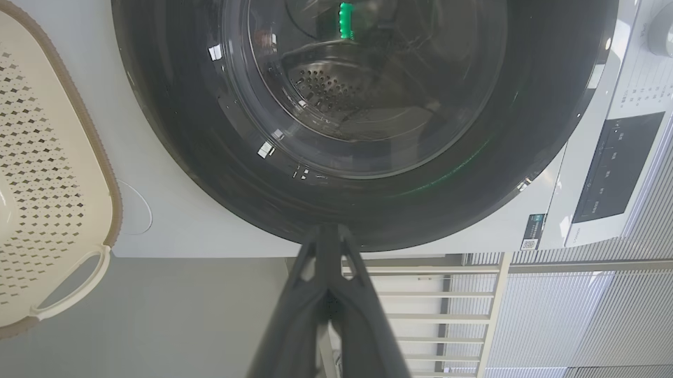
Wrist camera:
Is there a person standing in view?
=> No, there is no person in view.
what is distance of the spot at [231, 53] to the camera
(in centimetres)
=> 35.4 cm
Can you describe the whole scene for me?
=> A white front-loading machine with a big dark round door fills much of the view, with its control panel at the right. A cream basket full of small holes sits at the left edge. A dark gripper reaches in from the bottom, near a pale slatted railing and a ribbed, light-coloured surface.
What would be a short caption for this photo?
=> Gripper facing a front-loading washing machine
